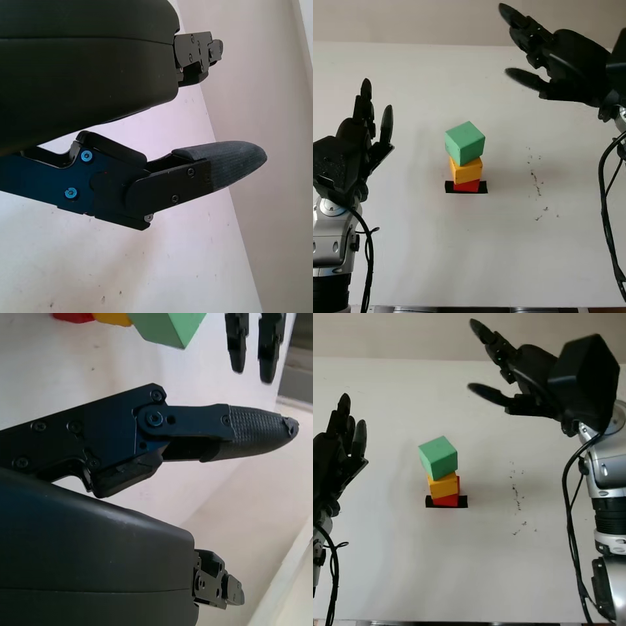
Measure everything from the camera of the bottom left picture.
- nearer the camera? the spot at pixel 243,535 or the spot at pixel 271,602
[A] the spot at pixel 271,602
[B] the spot at pixel 243,535
- [A] the spot at pixel 271,602
- I need the actual distance from the spot at pixel 202,535 to the spot at pixel 294,453, not the on-screen one.
[A] 0.128m
[B] 0.216m
[C] 0.365m
[D] 0.616m
- [D] 0.616m
- I need the depth offset of the spot at pixel 122,500 relative to the spot at pixel 159,375, please.
[A] 0.036m
[B] 0.067m
- [B] 0.067m
- What is the distance between the spot at pixel 122,500 and the spot at pixel 243,535, measured point to point?
[A] 0.604m
[B] 2.161m
[C] 1.142m
[D] 0.319m
- [A] 0.604m
- Does the spot at pixel 96,385 lie farther from the camera than the spot at pixel 202,535?
[A] Yes
[B] No
- [B] No
- So how far away from us is the spot at pixel 294,453 in this picture?
[A] 2.095m
[B] 1.151m
- [B] 1.151m
- Estimate how far the spot at pixel 271,602 lies from the spot at pixel 159,375 in the physical scene.
[A] 0.260m
[B] 0.561m
- [B] 0.561m
